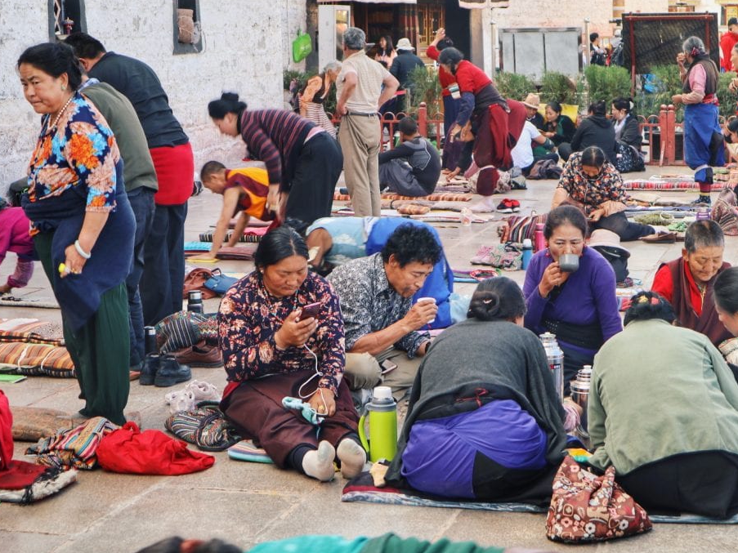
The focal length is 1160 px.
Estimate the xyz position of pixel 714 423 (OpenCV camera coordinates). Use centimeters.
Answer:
(118, 50, 397)

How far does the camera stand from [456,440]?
4200mm

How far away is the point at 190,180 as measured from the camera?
22.1ft

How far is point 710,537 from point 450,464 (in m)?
0.93

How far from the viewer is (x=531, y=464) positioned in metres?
4.21

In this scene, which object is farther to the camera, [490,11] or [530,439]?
[490,11]

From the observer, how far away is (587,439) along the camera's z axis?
5032 millimetres

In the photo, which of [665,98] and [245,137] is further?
[665,98]

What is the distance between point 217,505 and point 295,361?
850mm

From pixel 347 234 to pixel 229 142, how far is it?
9085 mm

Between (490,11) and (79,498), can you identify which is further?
(490,11)

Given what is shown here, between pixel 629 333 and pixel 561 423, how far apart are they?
0.46 m

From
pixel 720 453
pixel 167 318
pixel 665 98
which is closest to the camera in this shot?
pixel 720 453

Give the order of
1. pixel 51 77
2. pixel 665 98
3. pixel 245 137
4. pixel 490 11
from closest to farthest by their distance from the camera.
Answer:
pixel 51 77
pixel 245 137
pixel 665 98
pixel 490 11

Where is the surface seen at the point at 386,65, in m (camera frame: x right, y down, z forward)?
(0.28, -3.47, 19.09)

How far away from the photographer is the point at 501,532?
4063 millimetres

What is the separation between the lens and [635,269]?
8.83 m

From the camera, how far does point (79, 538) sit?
162 inches

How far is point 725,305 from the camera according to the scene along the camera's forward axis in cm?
451

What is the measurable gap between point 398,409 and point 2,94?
6.56 meters

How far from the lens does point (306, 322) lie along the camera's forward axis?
4.78 m

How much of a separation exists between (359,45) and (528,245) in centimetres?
315

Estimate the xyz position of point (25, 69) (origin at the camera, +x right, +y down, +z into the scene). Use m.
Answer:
(-1.38, -0.84, 4.67)
